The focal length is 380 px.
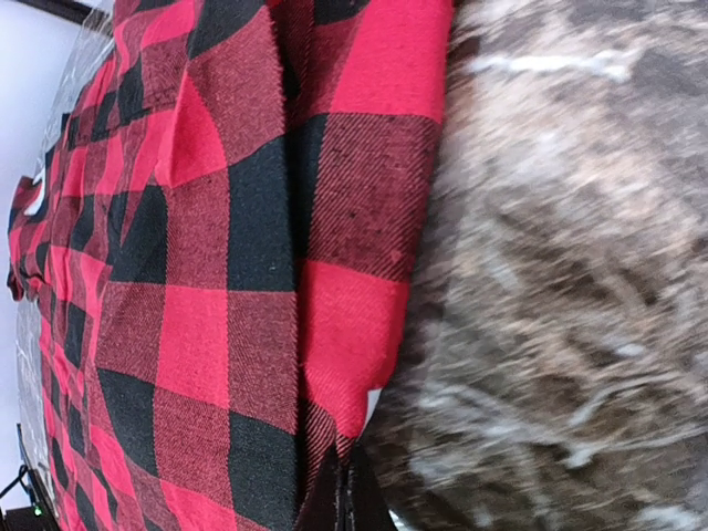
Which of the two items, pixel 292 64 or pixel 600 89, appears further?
pixel 292 64

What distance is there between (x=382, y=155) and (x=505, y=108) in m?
0.033

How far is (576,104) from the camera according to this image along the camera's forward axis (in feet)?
0.235

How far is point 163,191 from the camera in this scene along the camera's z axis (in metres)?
0.130

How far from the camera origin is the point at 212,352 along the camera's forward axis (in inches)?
4.35

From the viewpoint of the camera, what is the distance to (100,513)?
20.1 cm

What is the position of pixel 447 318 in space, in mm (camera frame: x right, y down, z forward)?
(24, 12, 86)

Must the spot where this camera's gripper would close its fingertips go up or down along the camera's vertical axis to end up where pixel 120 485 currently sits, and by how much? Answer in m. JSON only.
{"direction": "down", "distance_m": 0.062}

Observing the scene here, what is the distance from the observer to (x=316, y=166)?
92 millimetres

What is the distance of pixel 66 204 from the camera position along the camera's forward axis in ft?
0.777

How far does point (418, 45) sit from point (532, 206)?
48 mm

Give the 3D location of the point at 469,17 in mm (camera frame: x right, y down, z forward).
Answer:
(35, -70, 87)

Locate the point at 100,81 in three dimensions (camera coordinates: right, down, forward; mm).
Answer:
(-196, -148, 235)

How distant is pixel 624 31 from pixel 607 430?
9.5 cm

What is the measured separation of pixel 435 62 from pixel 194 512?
0.166 meters

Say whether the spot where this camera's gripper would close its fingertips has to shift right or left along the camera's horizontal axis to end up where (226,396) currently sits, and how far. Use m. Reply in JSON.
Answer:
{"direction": "left", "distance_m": 0.036}

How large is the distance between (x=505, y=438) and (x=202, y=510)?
0.107m

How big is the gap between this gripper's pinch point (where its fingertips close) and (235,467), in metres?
0.037

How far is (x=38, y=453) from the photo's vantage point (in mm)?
345

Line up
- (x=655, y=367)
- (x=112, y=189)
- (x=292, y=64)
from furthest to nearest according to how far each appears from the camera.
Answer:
(x=112, y=189), (x=292, y=64), (x=655, y=367)

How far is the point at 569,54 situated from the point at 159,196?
14.1cm

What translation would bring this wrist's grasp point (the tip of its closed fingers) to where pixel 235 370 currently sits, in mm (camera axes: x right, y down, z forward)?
(-32, -22, 11)

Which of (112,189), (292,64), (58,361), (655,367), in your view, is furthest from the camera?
(58,361)

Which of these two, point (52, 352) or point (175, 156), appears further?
point (52, 352)

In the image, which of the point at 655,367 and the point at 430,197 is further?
the point at 430,197

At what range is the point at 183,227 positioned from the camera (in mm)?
122

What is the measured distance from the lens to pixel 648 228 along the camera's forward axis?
62 millimetres
